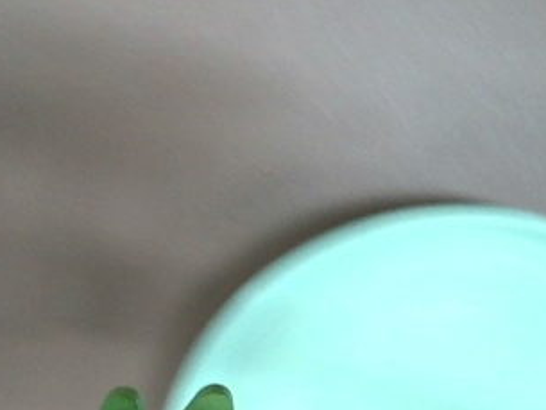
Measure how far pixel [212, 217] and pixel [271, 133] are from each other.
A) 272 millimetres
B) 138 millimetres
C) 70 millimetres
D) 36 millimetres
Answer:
D) 36 millimetres
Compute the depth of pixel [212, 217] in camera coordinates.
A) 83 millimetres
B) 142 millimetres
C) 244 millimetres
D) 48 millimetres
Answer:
C) 244 millimetres
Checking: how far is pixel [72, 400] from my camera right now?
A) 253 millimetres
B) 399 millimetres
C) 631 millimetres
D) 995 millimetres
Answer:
A) 253 millimetres
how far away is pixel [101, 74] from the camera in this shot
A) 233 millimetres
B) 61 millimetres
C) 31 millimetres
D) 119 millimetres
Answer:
A) 233 millimetres
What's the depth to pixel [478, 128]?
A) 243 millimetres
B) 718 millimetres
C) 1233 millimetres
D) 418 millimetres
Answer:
A) 243 millimetres
